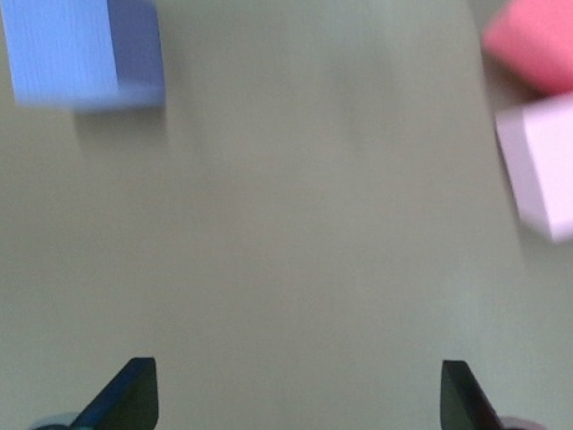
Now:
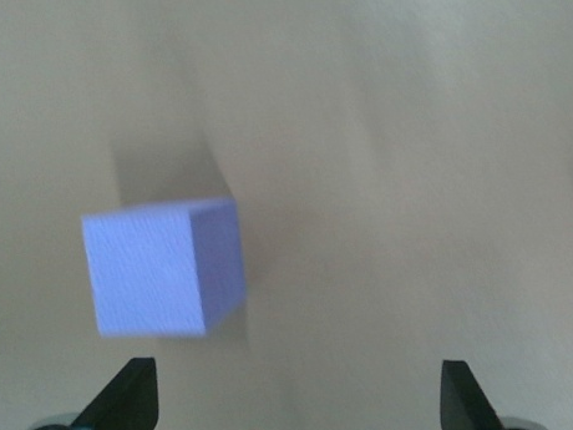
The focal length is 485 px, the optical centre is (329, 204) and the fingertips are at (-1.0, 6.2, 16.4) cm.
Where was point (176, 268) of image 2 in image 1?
[90, 29]
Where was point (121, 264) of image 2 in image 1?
[36, 25]
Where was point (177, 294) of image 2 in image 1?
[91, 57]
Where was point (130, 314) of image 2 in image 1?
[44, 77]
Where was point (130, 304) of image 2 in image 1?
[45, 67]
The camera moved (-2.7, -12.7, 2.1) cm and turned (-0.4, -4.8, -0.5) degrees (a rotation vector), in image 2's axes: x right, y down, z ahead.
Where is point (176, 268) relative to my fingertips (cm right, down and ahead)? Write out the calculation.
Match in image 1: (90, 29)
Lens distortion: small
Corrected for the turn = (90, 29) rotated by (0.4, 4.8, 0.5) degrees = (140, 30)
Shift in y = 30 − 268 = -238 px
Pixels from centre = 30 − 204 = -174 px
Depth = (focal length × move down − pixels from centre × move ahead) / shift = (485 × (-12.7) − (-174) × 2.1) / (-238) = (-6159.5 − (-365.4)) / (-238) = -5794.1 / (-238) = 24.3 cm
Right of the camera = (x − centre x) × depth / focal length = (176 − 329) × 24.3 / 485 = -7.7 cm
Down from the camera = (y − centre y) × depth / focal length = (268 − 204) × 24.3 / 485 = 3.2 cm
Offset = (right, down, depth) − fingertips = (-7.7, 3.2, 24.3) − (-1.0, 6.2, 16.4) = (-6.7, -3.0, 7.9) cm
Between the fingers? no
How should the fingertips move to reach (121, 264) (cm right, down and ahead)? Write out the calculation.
Match in image 1: (36, 25)
Lens distortion: small
Corrected for the turn = (36, 25) rotated by (0.4, 4.8, 0.5) degrees = (90, 27)
Shift in y = 27 − 264 = -237 px
Pixels from centre = 27 − 204 = -177 px
Depth = (focal length × move down − pixels from centre × move ahead) / shift = (485 × (-12.7) − (-177) × 2.1) / (-237) = (-6159.5 − (-371.7)) / (-237) = -5787.8 / (-237) = 24.4 cm
Right of the camera = (x − centre x) × depth / focal length = (121 − 329) × 24.4 / 485 = -10.5 cm
Down from the camera = (y − centre y) × depth / focal length = (264 − 204) × 24.4 / 485 = 3.0 cm
Offset = (right, down, depth) − fingertips = (-10.5, 3.0, 24.4) − (-1.0, 6.2, 16.4) = (-9.5, -3.2, 8.0) cm
Between the fingers? no
